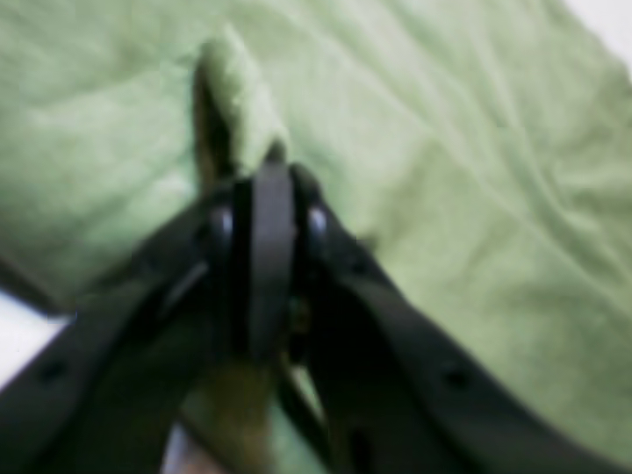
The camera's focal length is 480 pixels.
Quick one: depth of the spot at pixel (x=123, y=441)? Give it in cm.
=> I'd say 6.7 centimeters.
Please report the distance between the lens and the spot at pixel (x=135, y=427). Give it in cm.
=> About 7.1 centimeters.
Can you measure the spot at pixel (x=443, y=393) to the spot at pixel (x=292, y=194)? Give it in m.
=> Around 0.056 meters, point to point.
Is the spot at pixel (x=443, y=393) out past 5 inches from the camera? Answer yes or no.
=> No
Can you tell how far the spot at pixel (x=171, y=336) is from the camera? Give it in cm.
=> I'd say 8.0 centimeters.
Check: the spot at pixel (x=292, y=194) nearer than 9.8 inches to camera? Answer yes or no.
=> Yes
